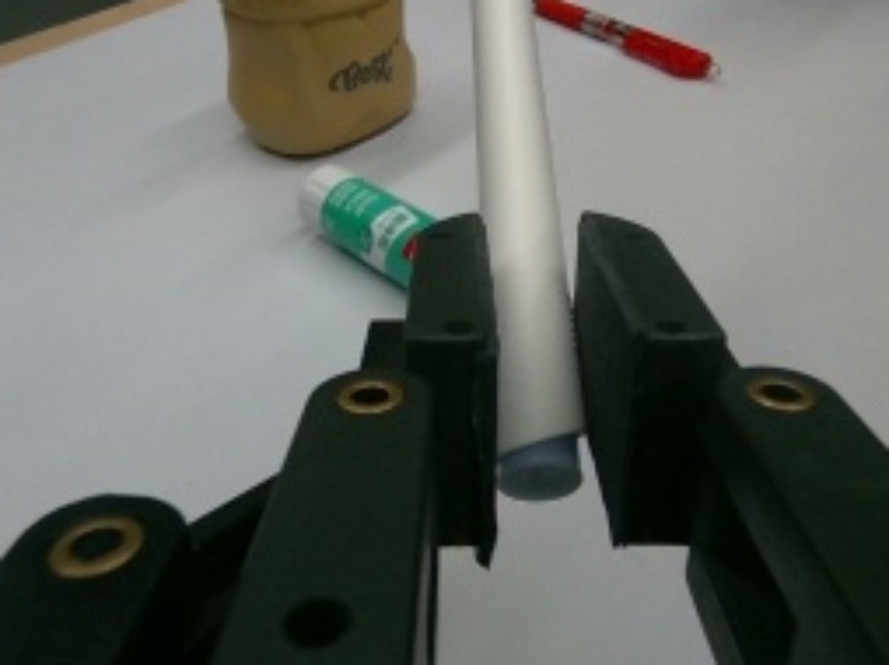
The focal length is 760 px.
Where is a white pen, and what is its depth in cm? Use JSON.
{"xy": [516, 159], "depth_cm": 12.8}
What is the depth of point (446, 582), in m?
0.176
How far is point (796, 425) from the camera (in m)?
0.071
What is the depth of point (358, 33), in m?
0.310
